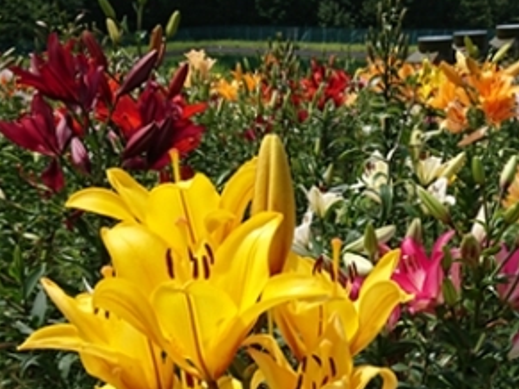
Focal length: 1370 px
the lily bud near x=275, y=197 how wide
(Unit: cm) 2.9 cm.
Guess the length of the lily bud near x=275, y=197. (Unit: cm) 9.7 cm.
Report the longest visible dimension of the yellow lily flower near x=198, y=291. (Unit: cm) 15.4 cm.
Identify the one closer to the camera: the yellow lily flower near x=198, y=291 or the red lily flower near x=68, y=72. The yellow lily flower.
